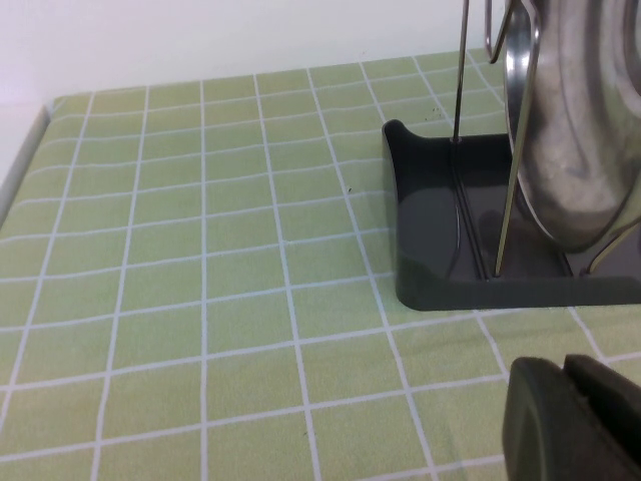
Query: What's farther from the viewpoint: the surface at [309, 23] or the surface at [317, 195]?
Result: the surface at [309, 23]
Query: What distance is the surface at [27, 317] from the camera at in meters?
Result: 0.361 m
Query: How far would I have to move to get from the surface at [309, 23] to the surface at [281, 78] in a straight line in meters?
Result: 0.055 m
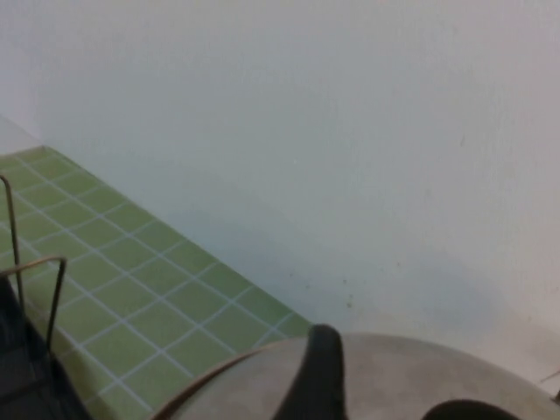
Query: What's farther from the viewpoint: the surface at [256, 155] or the surface at [507, 14]?
Result: the surface at [256, 155]
Query: What distance is the surface at [156, 300] from the camera at in meters?
Result: 0.453 m
Query: How far would I have to move to get from the surface at [370, 323] to the surface at [66, 46] in a straight line in meters?
Result: 0.401 m
